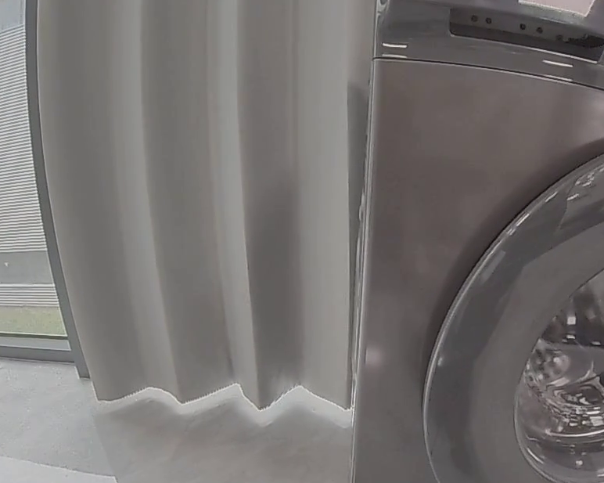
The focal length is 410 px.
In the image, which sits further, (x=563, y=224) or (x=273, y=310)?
(x=273, y=310)

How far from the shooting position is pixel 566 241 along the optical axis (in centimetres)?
26.8

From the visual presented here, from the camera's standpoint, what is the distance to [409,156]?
29.8 cm

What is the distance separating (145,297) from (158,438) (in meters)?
0.339

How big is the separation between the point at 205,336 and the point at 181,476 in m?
0.332

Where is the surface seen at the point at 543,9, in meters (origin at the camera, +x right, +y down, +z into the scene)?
(0.161, -0.171, 0.245)

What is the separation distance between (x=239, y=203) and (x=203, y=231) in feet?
0.412

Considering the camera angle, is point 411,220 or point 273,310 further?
point 273,310

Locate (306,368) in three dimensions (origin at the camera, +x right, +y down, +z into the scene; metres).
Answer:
(0.007, 0.310, 0.971)

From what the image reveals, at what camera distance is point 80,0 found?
2.546 feet

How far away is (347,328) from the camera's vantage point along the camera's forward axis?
2.849ft

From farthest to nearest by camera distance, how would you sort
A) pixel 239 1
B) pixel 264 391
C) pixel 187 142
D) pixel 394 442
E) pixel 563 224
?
pixel 264 391 → pixel 187 142 → pixel 239 1 → pixel 394 442 → pixel 563 224

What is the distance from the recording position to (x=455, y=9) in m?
0.259

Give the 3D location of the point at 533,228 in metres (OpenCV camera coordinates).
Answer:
(0.162, -0.015, 0.264)

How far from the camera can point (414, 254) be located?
0.315 meters

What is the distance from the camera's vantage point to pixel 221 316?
3.167ft

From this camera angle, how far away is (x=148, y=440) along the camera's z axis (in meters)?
0.869

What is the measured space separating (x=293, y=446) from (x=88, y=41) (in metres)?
0.990

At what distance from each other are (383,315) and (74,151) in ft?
2.658

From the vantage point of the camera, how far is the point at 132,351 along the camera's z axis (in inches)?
39.06

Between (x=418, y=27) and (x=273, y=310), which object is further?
(x=273, y=310)

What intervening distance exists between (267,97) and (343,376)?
627 mm

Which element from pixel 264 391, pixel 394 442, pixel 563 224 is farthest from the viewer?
pixel 264 391
